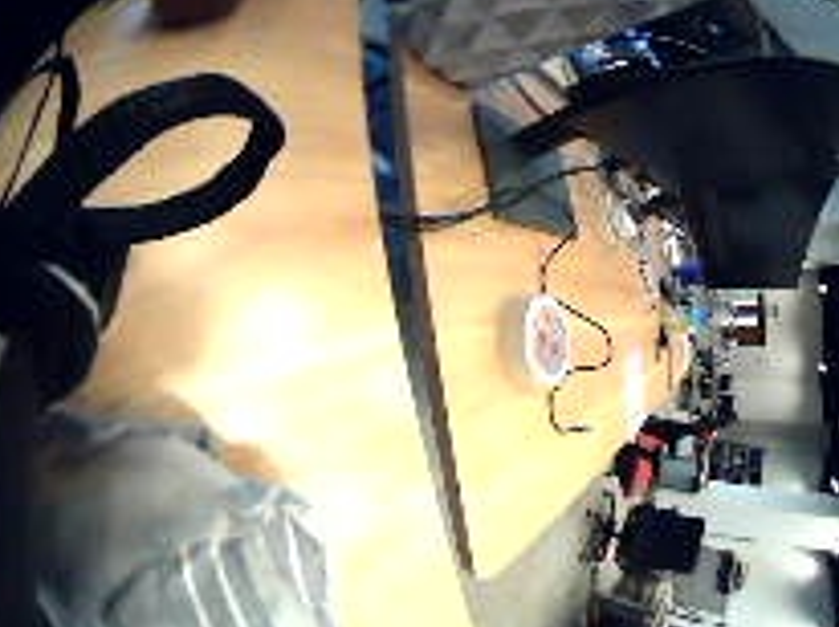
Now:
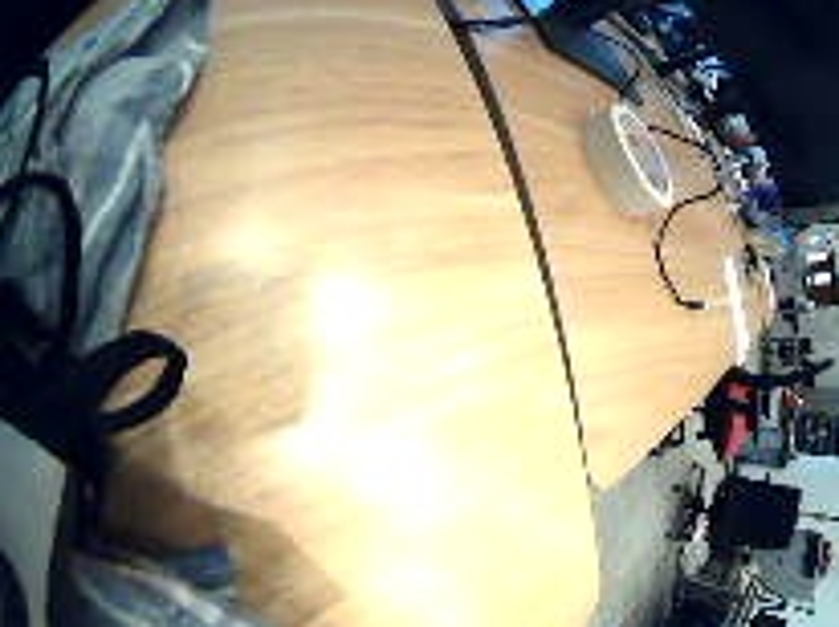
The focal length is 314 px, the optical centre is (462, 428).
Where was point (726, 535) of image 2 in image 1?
[635, 558]
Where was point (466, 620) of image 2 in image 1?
[395, 565]
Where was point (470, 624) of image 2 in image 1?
[396, 567]
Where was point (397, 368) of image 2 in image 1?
[376, 468]
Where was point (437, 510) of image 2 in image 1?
[387, 518]
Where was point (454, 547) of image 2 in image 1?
[391, 532]
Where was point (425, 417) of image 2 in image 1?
[385, 484]
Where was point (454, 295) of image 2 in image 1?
[398, 439]
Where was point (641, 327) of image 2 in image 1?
[514, 417]
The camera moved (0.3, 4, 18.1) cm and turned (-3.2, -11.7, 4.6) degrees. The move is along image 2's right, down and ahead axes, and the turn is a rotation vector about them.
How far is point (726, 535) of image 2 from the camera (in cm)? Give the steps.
Match in image 1: (635, 558)
Lens distortion: too large to triangulate
Estimated depth ~ 161.4 cm
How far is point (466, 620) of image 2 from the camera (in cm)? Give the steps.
Match in image 1: (395, 565)
Lens distortion: too large to triangulate
Estimated depth ~ 11.1 cm
